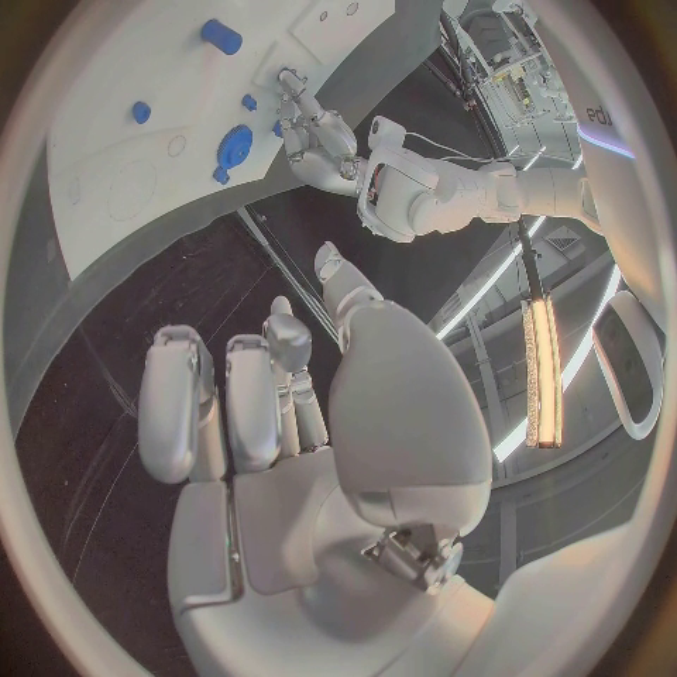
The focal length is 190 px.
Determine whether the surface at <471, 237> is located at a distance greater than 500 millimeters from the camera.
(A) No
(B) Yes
B
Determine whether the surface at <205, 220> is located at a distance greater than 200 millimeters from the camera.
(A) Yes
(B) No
A
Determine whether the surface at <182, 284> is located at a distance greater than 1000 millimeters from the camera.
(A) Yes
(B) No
B
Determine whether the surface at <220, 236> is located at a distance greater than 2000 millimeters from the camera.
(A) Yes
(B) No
B
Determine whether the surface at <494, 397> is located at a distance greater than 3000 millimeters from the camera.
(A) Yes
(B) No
B
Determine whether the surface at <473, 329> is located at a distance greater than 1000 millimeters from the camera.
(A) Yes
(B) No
A
